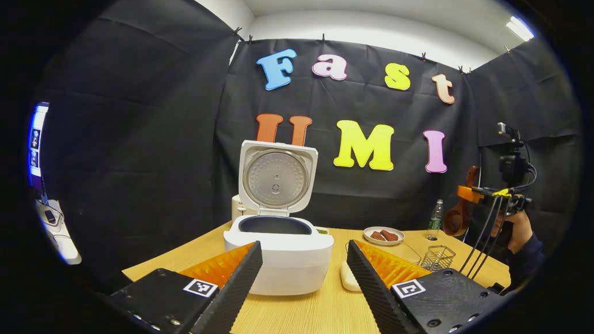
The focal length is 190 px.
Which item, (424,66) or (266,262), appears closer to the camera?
(266,262)

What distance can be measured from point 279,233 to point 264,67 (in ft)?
3.398

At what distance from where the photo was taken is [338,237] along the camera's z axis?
0.700 metres

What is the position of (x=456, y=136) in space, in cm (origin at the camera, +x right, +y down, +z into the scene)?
(94.9, -20.9, 77.8)

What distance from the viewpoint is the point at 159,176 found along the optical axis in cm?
67.2

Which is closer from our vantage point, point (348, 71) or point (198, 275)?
point (198, 275)

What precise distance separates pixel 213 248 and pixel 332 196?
637mm

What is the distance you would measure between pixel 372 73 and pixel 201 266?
1.192m

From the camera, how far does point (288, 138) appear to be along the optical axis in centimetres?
95.4

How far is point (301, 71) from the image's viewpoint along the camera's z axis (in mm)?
955

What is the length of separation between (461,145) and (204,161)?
1.471 metres

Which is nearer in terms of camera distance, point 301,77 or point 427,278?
point 427,278

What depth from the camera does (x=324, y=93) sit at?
94.4cm

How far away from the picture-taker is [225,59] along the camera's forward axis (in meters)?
0.889

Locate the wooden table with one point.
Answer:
[313,311]

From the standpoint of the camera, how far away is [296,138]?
948mm

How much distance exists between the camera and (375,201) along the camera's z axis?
89.2 cm

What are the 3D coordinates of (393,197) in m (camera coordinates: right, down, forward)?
(0.510, 0.191, 0.876)
